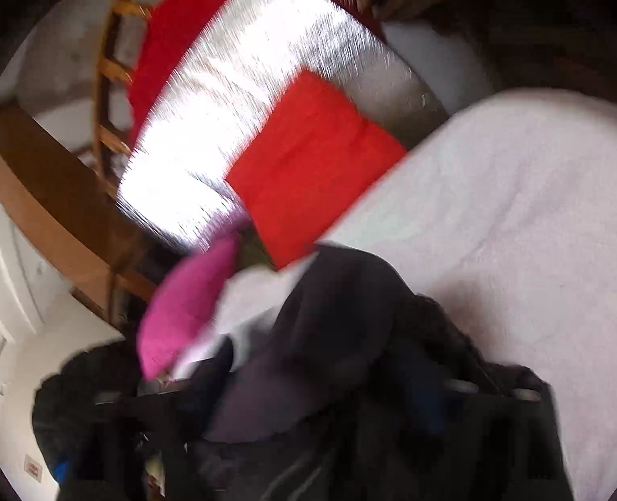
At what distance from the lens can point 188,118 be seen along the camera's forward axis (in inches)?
23.31

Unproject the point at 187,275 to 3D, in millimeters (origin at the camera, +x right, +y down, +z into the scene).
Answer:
(-299, 58, 554)

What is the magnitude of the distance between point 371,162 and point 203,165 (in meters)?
0.520

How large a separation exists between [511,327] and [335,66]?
0.649m

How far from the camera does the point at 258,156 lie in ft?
1.941

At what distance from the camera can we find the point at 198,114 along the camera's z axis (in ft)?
1.928

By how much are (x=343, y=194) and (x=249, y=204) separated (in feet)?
0.933

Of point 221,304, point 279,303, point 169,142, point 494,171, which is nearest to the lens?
point 494,171

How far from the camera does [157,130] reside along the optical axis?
1.973 feet

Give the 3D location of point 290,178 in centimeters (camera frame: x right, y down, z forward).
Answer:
(-4.0, -16.0, 53.0)

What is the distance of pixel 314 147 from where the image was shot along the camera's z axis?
0.493 meters

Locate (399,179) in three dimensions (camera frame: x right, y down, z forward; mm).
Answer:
(137, -109, 345)

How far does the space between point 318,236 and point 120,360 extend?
0.770 metres

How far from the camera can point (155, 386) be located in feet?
1.834

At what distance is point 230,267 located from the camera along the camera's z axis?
630mm

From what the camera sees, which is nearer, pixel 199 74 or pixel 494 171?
pixel 494 171

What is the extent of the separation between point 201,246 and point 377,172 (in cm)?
69.6

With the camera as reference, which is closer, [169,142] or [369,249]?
[369,249]

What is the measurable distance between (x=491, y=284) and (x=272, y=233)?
483 mm

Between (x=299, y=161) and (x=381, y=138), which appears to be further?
(x=299, y=161)

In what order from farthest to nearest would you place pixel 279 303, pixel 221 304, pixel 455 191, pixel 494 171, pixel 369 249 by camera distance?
1. pixel 221 304
2. pixel 279 303
3. pixel 369 249
4. pixel 455 191
5. pixel 494 171

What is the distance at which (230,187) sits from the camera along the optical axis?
29.09 inches

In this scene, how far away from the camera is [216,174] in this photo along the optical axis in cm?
71.2
